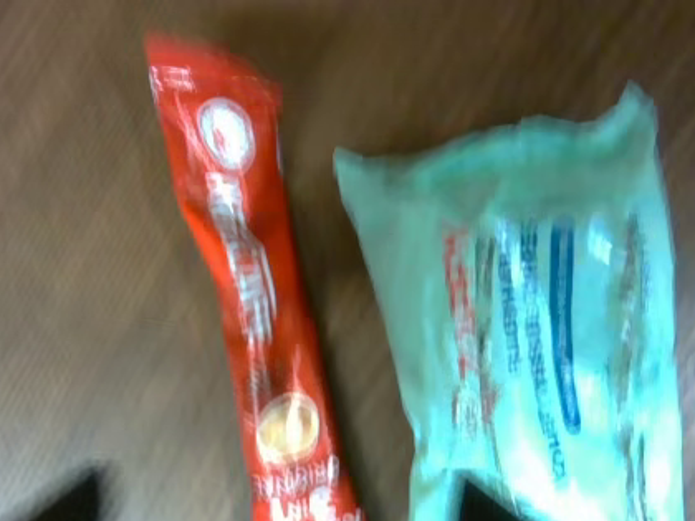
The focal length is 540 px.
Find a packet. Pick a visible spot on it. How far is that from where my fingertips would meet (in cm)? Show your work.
Where the fingertips would meet: at (276, 493), depth: about 9.5 cm
Packet: at (512, 222), depth: about 12.4 cm
Forward = object depth - fingertip depth = 12.4 - 9.5 = 2.9 cm
Right of the fingertips: about 5.4 cm
Down from the fingertips: about -5.2 cm
Straight-line distance = sqrt(forward^2 + right^2 + down^2) = sqrt(2.9^2 + 5.4^2 + (-5.2)^2) = 8.0 cm
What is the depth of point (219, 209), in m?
0.142
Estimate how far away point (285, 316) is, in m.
0.148
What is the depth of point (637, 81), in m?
0.150
